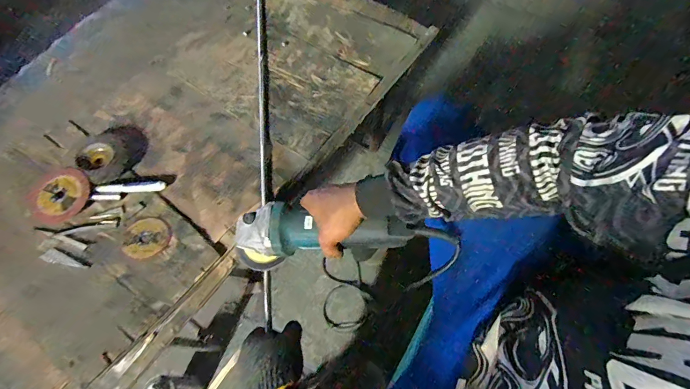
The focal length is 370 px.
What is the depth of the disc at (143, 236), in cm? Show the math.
Endpoints: (123, 238), (172, 238)
Actual span ≈ 7.7 cm
Span in pixels = 172 - 123 = 49 px
Distance from the camera = focal length × actual span / span in pixels = 370 × 7.7 / 49 = 58.1 cm
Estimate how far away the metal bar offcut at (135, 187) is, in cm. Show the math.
Endpoints: (94, 189), (167, 185)
Actual span ≈ 12.3 cm
Span in pixels = √((167 - 94)² + (189 - 185)²) = 73 px
Distance from the camera = focal length × actual span / span in pixels = 370 × 12.3 / 73 = 62.3 cm
